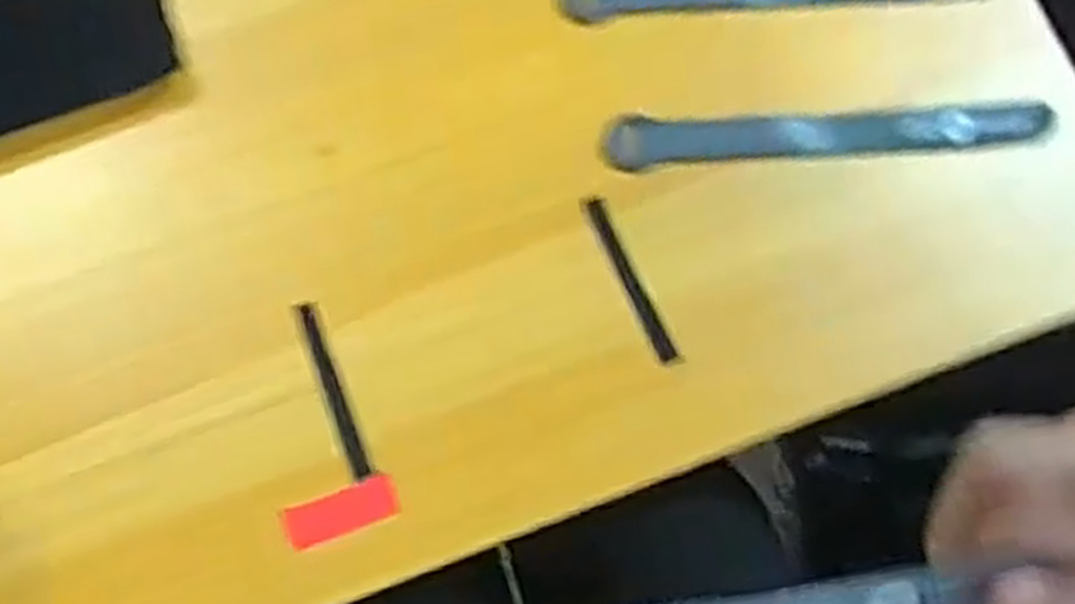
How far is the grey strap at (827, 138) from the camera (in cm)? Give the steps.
Opposite edges: (600, 146), (1054, 130)
Actual size ≈ 20.4 cm
Apparent size = √((1054 − 600)² + (146 − 130)²) = 454 px
Focal length ≈ 1110 px
Depth = focal length × actual size / apparent size = 1110 × 20.4 / 454 = 49.9 cm
